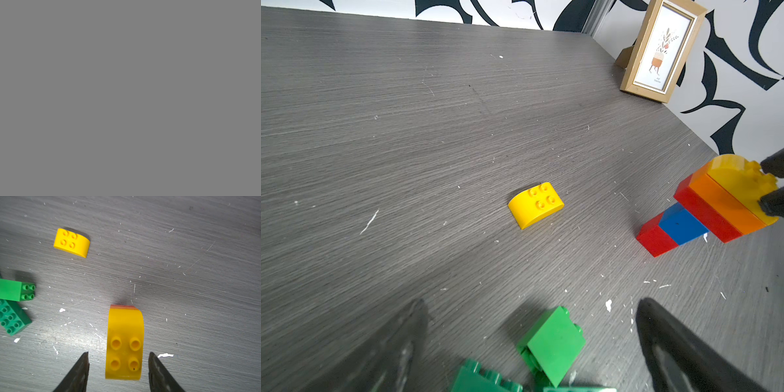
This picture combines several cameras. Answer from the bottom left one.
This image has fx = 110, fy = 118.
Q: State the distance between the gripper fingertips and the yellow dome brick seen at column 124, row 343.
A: 1.4 cm
